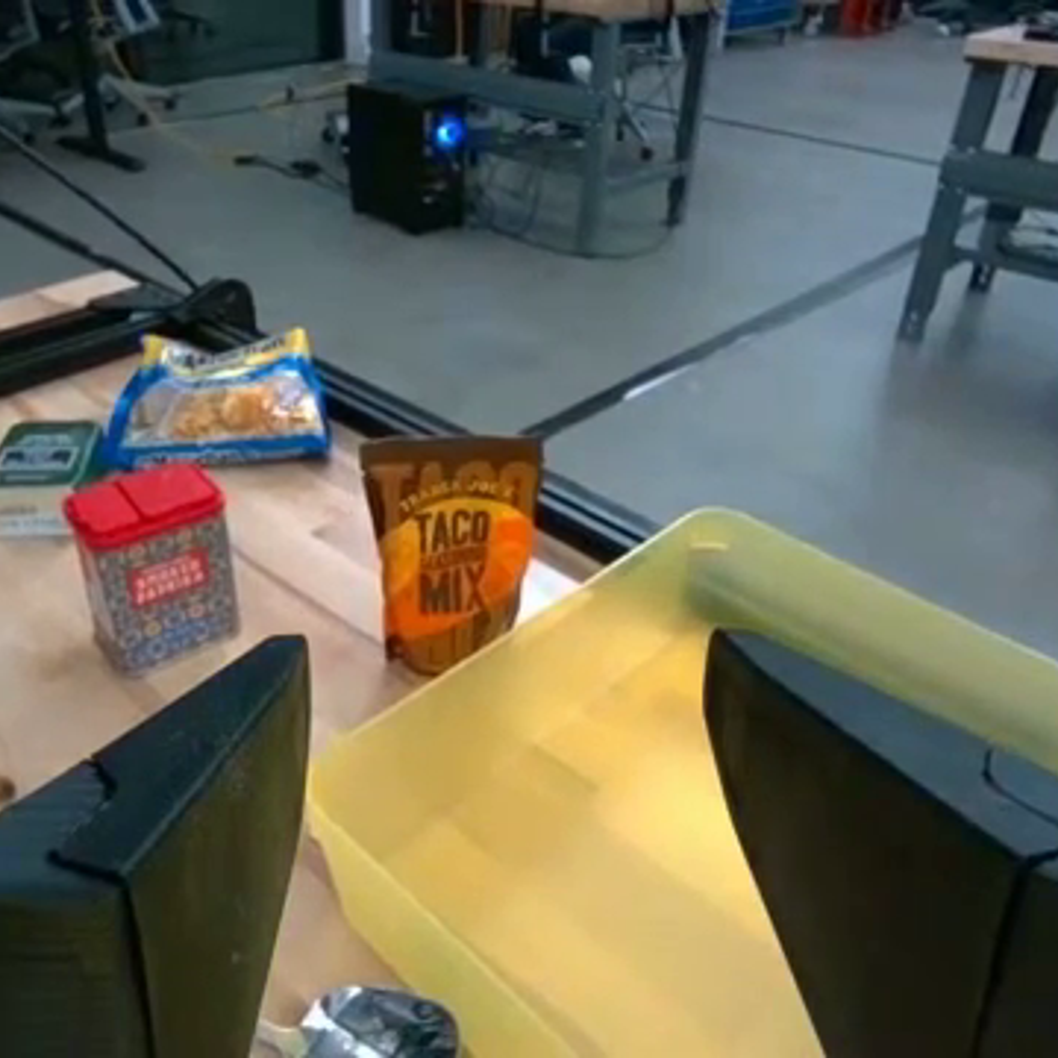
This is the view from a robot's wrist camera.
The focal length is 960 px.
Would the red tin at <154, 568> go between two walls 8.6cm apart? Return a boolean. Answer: true
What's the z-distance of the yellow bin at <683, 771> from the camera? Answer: 41.1cm
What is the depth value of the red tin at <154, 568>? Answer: 43.0cm
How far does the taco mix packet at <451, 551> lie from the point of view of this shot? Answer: 42.5cm
